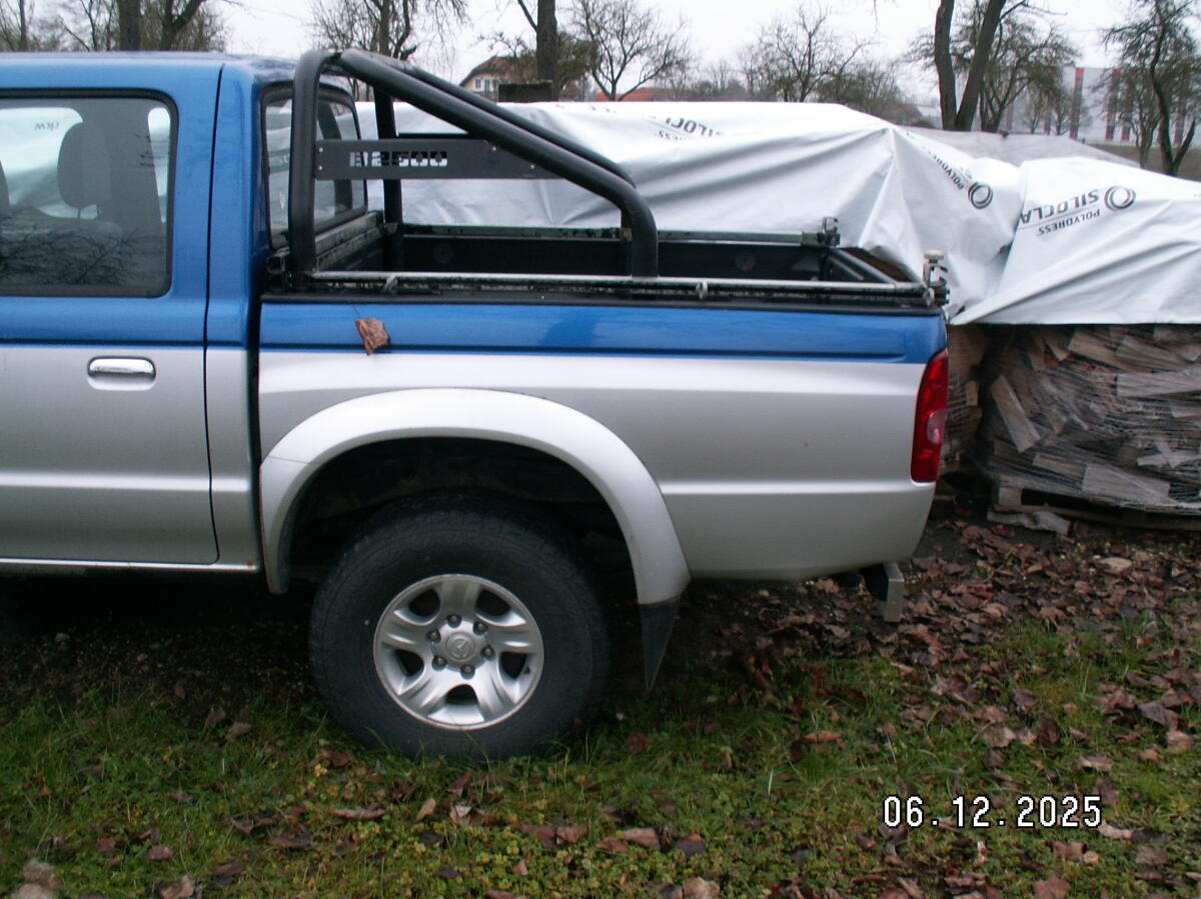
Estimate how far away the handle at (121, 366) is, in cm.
276.4
